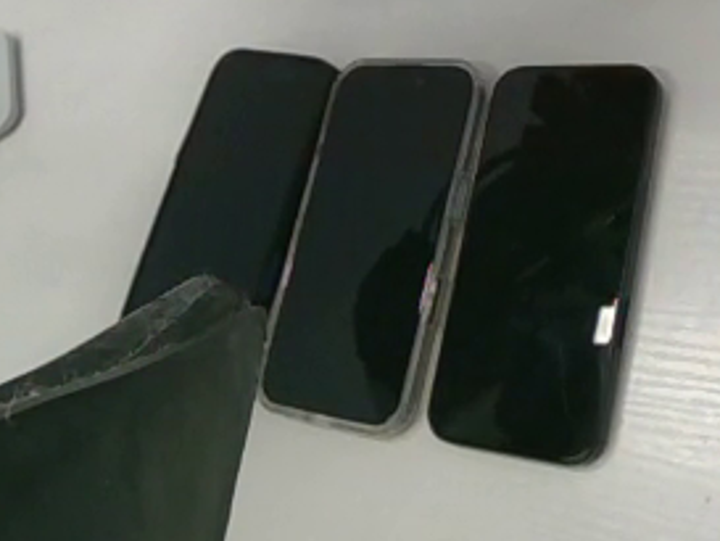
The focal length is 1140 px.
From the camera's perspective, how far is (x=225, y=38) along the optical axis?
55.7 cm

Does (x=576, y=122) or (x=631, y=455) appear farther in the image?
(x=576, y=122)

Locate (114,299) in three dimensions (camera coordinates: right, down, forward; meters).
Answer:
(-0.111, 0.012, 0.549)

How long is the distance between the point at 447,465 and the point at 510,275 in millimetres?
73

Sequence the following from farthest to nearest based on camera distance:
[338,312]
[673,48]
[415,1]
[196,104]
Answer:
[196,104], [415,1], [338,312], [673,48]

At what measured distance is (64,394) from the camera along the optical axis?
10.4 centimetres

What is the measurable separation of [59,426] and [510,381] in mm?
324

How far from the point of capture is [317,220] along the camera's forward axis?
1.574ft

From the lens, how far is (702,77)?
402 mm

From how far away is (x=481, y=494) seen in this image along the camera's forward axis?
16.23 inches

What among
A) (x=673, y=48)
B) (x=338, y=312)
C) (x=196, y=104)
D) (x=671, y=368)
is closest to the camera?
(x=671, y=368)

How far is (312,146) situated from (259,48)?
7.3 cm

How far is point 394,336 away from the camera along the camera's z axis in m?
0.442

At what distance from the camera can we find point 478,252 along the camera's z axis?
0.431m

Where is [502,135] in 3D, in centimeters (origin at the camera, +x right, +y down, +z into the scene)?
(5.6, -5.2, 43.8)

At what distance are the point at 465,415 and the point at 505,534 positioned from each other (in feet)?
0.144

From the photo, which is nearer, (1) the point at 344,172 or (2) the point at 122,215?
(1) the point at 344,172

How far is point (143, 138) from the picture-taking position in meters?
0.569

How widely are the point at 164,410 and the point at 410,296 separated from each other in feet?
1.080

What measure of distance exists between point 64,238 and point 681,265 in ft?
1.050

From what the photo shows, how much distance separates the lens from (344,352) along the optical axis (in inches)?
17.87

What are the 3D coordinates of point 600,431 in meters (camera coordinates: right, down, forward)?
(0.082, 0.055, 0.386)

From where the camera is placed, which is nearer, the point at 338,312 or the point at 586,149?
the point at 586,149
